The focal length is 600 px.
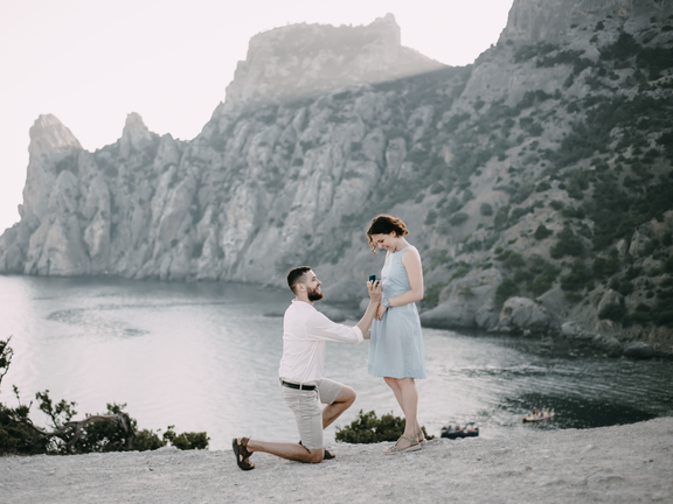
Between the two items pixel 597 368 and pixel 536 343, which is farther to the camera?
pixel 536 343

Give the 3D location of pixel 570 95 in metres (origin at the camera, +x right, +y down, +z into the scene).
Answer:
(26.27, -17.64, 67.85)

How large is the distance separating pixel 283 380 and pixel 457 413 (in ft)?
82.2

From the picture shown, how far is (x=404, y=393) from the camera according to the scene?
16.9 ft

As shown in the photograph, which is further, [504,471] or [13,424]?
[13,424]

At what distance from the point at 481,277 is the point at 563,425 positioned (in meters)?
24.4

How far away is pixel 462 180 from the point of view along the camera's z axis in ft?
229

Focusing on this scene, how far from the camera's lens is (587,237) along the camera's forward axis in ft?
155

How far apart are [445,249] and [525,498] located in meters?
56.7

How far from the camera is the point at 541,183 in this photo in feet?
178

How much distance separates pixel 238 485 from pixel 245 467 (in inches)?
17.5

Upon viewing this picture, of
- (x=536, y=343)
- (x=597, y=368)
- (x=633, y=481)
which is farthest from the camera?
(x=536, y=343)

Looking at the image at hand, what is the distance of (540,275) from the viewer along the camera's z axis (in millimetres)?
46145

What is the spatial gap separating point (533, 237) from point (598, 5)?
126 ft

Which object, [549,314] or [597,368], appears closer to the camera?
[597,368]

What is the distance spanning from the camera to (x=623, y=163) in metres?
49.0

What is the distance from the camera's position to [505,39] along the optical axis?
80666 millimetres

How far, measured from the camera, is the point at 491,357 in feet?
123

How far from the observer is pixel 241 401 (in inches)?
1251

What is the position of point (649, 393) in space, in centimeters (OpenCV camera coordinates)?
(1496, 680, 2910)

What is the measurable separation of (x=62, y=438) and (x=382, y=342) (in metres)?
7.58

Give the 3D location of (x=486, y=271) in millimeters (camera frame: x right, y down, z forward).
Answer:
(12340, 1587, 49501)

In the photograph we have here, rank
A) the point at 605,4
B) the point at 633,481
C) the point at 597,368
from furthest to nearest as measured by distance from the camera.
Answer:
the point at 605,4
the point at 597,368
the point at 633,481
